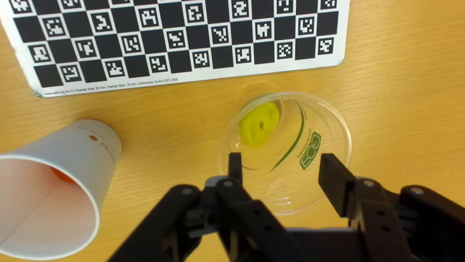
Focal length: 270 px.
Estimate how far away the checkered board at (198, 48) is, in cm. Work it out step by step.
Real span ≈ 30.0 cm
Edges: (13, 48), (344, 48)
Span in the image = 344 - 13 = 331 px
Depth = focal length * real span / span in the image = 270 * 30.0 / 331 = 24.5 cm
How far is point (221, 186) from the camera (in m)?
0.12
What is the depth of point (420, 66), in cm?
28.2
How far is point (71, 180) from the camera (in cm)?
26.5
